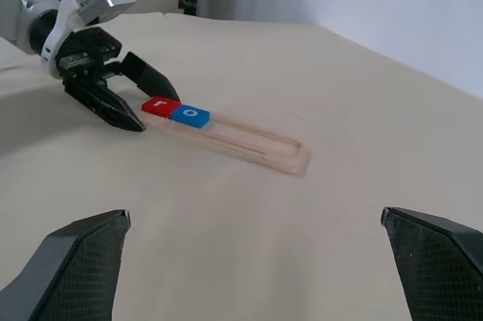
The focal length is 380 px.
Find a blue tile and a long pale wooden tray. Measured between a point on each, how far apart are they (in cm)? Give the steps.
Blue tile: at (197, 117), depth ~ 38.5 cm
Long pale wooden tray: at (275, 151), depth ~ 36.6 cm
Offset across the image ~ 8.6 cm
Depth offset = 38.5 - 36.6 = 1.9 cm
Total distance = sqrt(offset across the image**2 + depth offset**2) = sqrt(8.6**2 + 1.9**2) = 8.8 cm
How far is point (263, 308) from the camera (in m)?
0.212
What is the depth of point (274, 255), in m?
0.247
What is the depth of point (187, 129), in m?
0.377
